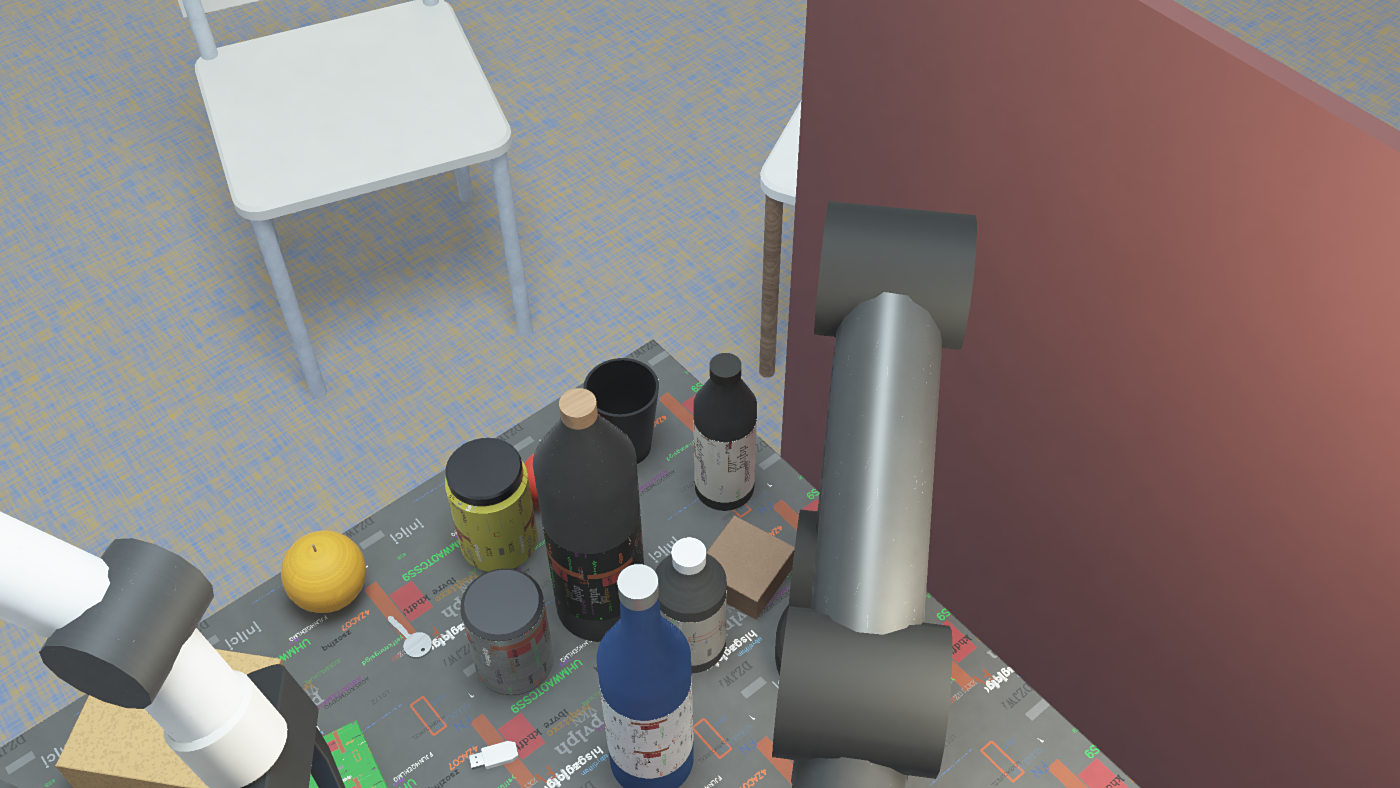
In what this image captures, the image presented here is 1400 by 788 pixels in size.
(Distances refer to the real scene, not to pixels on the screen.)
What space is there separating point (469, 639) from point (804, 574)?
0.313 metres

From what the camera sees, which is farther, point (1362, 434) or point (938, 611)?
point (938, 611)

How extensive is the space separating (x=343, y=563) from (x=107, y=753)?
0.258 metres

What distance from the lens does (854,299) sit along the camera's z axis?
1027 mm

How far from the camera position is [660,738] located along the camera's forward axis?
3.905 ft

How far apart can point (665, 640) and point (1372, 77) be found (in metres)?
2.566

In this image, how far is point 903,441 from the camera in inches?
38.77

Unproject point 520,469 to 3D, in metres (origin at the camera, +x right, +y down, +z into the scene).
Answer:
(-0.168, 0.071, 1.347)

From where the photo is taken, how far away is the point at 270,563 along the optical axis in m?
2.316

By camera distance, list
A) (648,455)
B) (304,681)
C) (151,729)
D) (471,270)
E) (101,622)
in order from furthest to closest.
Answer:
(471,270) → (648,455) → (304,681) → (151,729) → (101,622)

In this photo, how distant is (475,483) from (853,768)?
0.533m

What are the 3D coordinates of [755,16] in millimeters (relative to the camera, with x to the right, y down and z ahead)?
(123, -838, 3203)

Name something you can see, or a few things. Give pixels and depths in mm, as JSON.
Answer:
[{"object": "jar", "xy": [491, 504], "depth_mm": 1335}, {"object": "cup", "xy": [626, 396], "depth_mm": 1503}]

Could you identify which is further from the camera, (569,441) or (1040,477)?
(1040,477)

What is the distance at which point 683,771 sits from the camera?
1.269 metres

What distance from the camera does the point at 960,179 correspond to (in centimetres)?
139.9

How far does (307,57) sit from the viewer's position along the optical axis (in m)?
2.394

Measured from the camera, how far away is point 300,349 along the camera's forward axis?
2.424 m
